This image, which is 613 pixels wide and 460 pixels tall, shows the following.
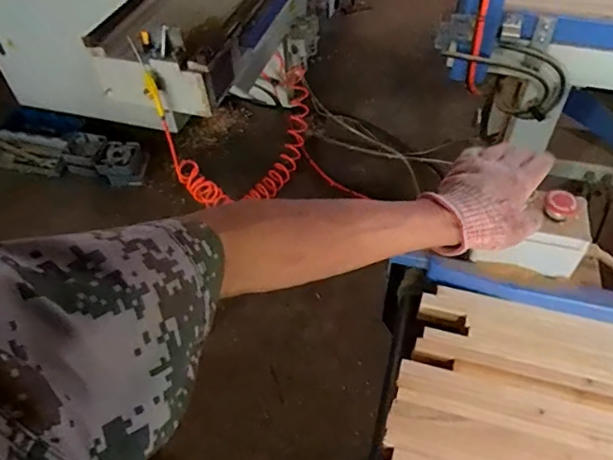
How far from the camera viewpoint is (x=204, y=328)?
0.368 meters

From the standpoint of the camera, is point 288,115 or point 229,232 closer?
point 229,232

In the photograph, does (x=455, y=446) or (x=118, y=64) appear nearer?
(x=455, y=446)

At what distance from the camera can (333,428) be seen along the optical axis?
4.758ft

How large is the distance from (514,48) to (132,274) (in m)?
1.088

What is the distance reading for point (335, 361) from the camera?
1.590 m

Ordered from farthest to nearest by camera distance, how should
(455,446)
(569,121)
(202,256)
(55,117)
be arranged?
1. (55,117)
2. (569,121)
3. (455,446)
4. (202,256)

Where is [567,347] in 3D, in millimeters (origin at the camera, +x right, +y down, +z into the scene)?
(311, 140, 566)

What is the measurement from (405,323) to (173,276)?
398 millimetres

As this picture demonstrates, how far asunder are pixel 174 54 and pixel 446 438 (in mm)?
1208

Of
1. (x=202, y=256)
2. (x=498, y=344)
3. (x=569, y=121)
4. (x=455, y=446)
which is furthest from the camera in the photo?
(x=569, y=121)

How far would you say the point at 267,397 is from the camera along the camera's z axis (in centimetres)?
157.0

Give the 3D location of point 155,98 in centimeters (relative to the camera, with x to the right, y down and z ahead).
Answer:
(-43.3, -37.9, 146.9)

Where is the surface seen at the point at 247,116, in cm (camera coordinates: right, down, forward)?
(-26.0, -50.9, 223.9)

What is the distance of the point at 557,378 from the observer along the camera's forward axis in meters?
0.548

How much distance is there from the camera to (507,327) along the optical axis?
0.591m

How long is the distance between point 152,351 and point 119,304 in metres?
0.038

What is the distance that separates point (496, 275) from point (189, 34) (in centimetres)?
122.2

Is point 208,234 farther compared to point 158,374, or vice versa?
point 208,234

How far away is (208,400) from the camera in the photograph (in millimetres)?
1599

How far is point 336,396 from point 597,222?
108.7 centimetres

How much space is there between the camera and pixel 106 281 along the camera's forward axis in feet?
0.998

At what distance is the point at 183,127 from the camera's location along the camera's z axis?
223.4 centimetres
